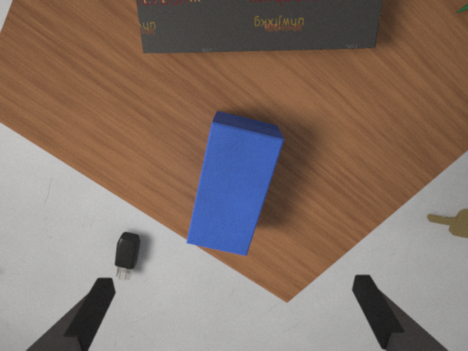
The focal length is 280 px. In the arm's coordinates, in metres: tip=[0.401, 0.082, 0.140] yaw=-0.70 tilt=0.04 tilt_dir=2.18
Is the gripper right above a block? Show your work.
Block: at (234, 182)
Going straight down, the gripper lands at: (237, 188)
Offset right in the picture ~ -0.002 m
Offset up in the picture ~ 0.004 m
Picture right, in the arm's axes = (cos(yaw), sin(yaw)) = (cos(-0.70), sin(-0.70)) = (0.765, -0.644)
Picture up, in the arm's axes = (-sin(yaw), cos(yaw)) = (0.644, 0.765)
Move = offset right * picture right + offset up * picture up = -0.002 * (0.765, -0.644) + 0.004 * (0.644, 0.765) = (0.001, 0.004) m
Goal = tip + move = (0.401, 0.082) + (0.001, 0.004) = (0.402, 0.086) m
Length of the move = sqrt(0.001**2 + 0.004**2) = 0.004 m
Lined up (within 0.02 m)? 0.004 < 0.02, so yes
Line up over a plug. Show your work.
Plug: at (126, 254)
Going straight down, the gripper lands at: (237, 188)
Offset right in the picture ~ -0.092 m
Offset up in the picture ~ -0.074 m
Picture right, in the arm's axes = (cos(yaw), sin(yaw)) = (cos(-0.70), sin(-0.70)) = (0.765, -0.644)
Picture up, in the arm's axes = (-sin(yaw), cos(yaw)) = (0.644, 0.765)
Move = offset right * picture right + offset up * picture up = -0.092 * (0.765, -0.644) + (-0.074) * (0.644, 0.765) = (-0.118, 0.003) m
Goal = tip + move = (0.401, 0.082) + (-0.118, 0.003) = (0.283, 0.085) m
Length of the move = sqrt((-0.118)**2 + 0.003**2) = 0.118 m
Lined up already (within 0.02 m)? 0.118 >= 0.02, so no
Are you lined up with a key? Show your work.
Key: at (453, 222)
Going straight down, the gripper lands at: (237, 188)
Offset right in the picture ~ 0.171 m
Offset up in the picture ~ -0.046 m
Picture right, in the arm's axes = (cos(yaw), sin(yaw)) = (cos(-0.70), sin(-0.70)) = (0.765, -0.644)
Picture up, in the arm's axes = (-sin(yaw), cos(yaw)) = (0.644, 0.765)
Move = offset right * picture right + offset up * picture up = 0.171 * (0.765, -0.644) + (-0.046) * (0.644, 0.765) = (0.101, -0.145) m
Goal = tip + move = (0.401, 0.082) + (0.101, -0.145) = (0.502, -0.063) m
Length of the move = sqrt(0.101**2 + (-0.145)**2) = 0.177 m
Lined up (within 0.02 m)? 0.177 >= 0.02, so no
